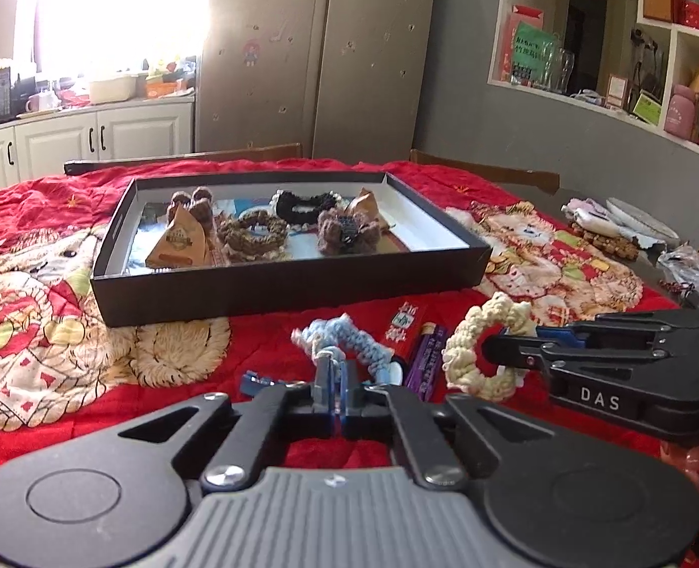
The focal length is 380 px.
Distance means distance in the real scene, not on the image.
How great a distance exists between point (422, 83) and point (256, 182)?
4.644 ft

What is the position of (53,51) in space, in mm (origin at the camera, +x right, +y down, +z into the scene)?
(-1610, -1271, 1246)

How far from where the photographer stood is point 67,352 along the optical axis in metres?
0.19

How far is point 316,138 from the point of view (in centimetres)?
138.1

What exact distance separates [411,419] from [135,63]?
2.15m

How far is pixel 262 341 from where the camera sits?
237 millimetres

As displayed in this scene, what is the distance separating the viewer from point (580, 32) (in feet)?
5.95

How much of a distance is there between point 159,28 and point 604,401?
7.351 feet

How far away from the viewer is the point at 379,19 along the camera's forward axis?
1.20 metres

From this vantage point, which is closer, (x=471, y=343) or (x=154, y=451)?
(x=154, y=451)

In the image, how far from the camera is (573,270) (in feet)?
1.30

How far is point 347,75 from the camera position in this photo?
4.229 feet

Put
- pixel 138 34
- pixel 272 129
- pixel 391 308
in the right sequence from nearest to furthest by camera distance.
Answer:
pixel 391 308 < pixel 272 129 < pixel 138 34

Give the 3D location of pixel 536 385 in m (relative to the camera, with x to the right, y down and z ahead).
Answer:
(0.128, 0.070, 0.227)

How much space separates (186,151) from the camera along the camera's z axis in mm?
1511

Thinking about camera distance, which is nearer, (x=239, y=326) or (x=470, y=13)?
(x=239, y=326)

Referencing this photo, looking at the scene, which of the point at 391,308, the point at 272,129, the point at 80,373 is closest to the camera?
the point at 80,373

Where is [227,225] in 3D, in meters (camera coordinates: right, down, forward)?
(-0.105, -0.050, 0.307)

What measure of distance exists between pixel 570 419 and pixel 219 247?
12.20 inches

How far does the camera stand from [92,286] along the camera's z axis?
0.20 m

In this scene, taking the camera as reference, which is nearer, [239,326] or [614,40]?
[239,326]

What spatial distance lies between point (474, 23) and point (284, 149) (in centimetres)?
112.6

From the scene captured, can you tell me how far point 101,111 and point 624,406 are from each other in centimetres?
183.2
